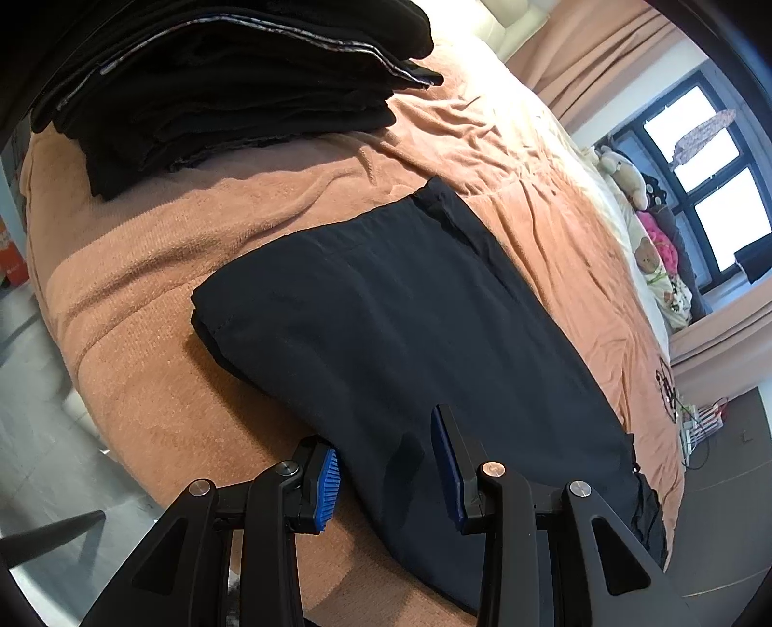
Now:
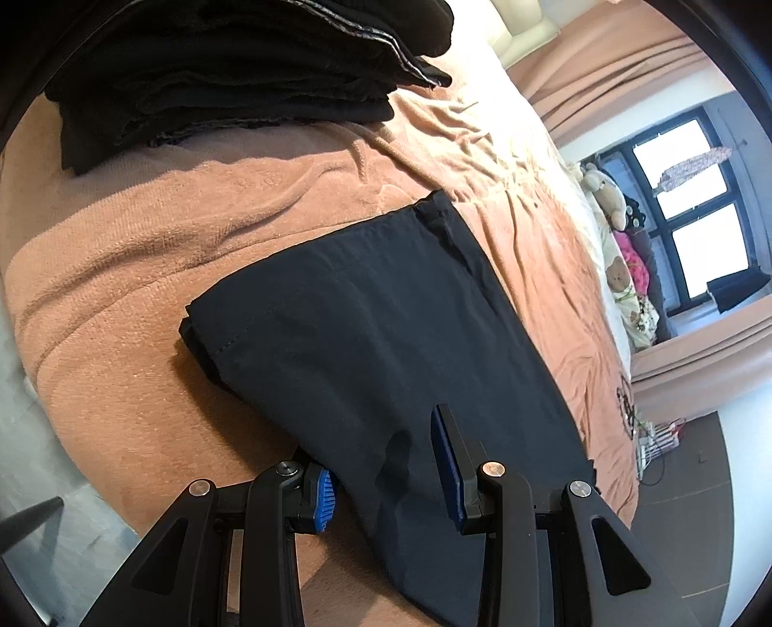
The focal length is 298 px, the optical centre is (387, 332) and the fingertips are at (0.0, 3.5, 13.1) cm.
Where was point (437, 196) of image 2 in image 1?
[433, 182]
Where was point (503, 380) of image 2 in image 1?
[528, 362]
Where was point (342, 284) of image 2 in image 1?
[338, 265]
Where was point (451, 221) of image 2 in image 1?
[451, 204]
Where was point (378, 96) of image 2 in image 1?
[377, 103]
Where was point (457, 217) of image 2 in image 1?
[457, 201]
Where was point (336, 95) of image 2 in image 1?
[337, 107]
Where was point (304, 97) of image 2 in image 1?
[307, 113]
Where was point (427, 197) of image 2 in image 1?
[425, 185]
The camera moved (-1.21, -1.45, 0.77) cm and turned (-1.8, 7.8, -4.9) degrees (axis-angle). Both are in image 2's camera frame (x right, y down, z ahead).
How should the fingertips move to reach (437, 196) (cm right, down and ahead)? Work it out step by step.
Same point in image 1: (433, 182)
Lens distortion: too large to triangulate
Depth: about 21.4 cm
Right of the camera: about 4.0 cm
Down from the camera: about -10.7 cm
From the fingertips = (right, down, depth) - fingertips = (4.0, -10.7, 21.4) - (0.0, 3.5, 13.1) = (4.0, -14.2, 8.3) cm
Would closing now pinch that exact spot? no
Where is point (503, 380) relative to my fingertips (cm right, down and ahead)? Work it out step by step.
Same point in image 1: (528, 362)
Lens distortion: too large to triangulate
Depth: about 22.1 cm
Right of the camera: about 9.2 cm
Down from the camera: about 3.8 cm
From the fingertips = (right, down, depth) - fingertips = (9.2, 3.8, 22.1) - (0.0, 3.5, 13.1) = (9.2, 0.3, 9.0) cm
Would closing now pinch that exact spot? no
